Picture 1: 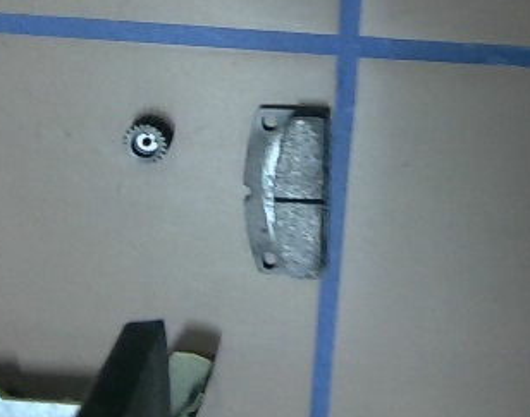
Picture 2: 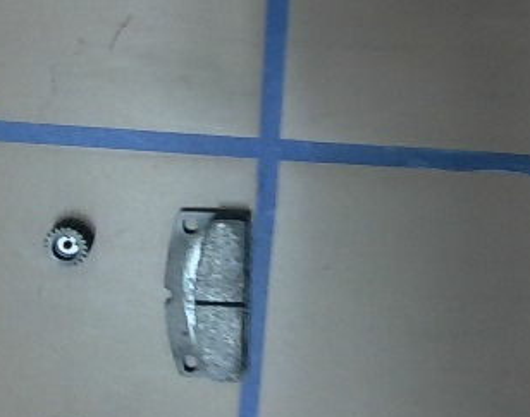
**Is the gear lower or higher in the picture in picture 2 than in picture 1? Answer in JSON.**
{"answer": "lower"}

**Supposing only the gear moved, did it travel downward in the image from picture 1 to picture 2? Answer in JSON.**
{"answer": "yes"}

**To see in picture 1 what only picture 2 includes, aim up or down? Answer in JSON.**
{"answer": "up"}

